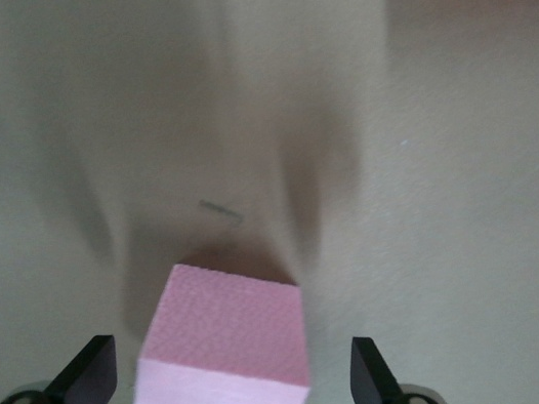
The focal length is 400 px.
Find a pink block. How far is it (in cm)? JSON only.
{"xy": [224, 370], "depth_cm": 13.0}
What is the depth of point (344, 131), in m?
0.157
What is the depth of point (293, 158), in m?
0.162
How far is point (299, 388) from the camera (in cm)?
13.1
